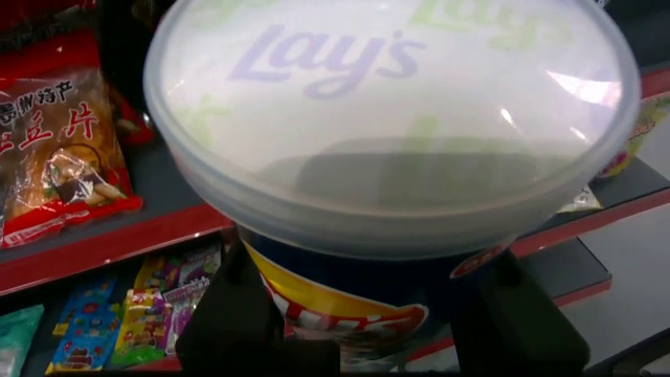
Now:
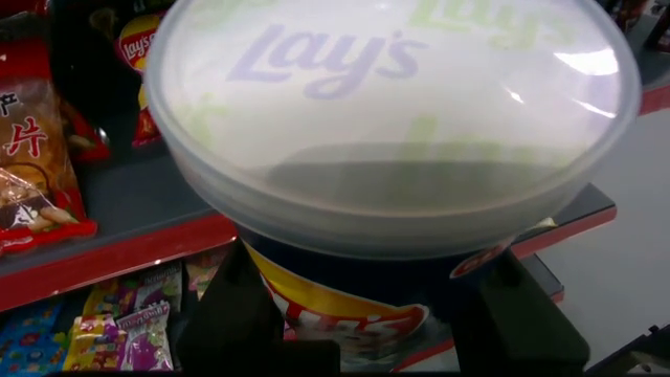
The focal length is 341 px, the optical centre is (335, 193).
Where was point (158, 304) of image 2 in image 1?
[199, 280]
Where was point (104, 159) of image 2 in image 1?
[147, 141]
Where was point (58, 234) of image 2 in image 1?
[109, 208]
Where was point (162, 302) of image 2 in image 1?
[203, 278]
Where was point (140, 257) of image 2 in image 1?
[182, 229]
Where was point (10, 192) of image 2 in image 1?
[70, 169]
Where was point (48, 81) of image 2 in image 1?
[98, 69]
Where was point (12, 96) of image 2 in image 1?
[68, 84]
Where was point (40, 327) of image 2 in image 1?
[98, 298]
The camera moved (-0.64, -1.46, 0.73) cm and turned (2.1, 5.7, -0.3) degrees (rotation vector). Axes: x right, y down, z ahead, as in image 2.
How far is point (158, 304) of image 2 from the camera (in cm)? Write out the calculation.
Same point in image 1: (199, 280)
Lens distortion: small
Without the rotation = (199, 280) rotated by (-2.1, -5.7, 0.3) degrees = (156, 297)
Parallax in y = 297 - 304 = -7 px, too small to triangulate
Depth ≈ 74.6 cm
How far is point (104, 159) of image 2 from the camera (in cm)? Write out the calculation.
Same point in image 1: (147, 141)
Lens distortion: small
Without the rotation = (147, 141) rotated by (-2.1, -5.7, 0.3) degrees = (101, 150)
Parallax in y = 150 - 159 = -9 px, too small to triangulate
Depth ≈ 50.0 cm
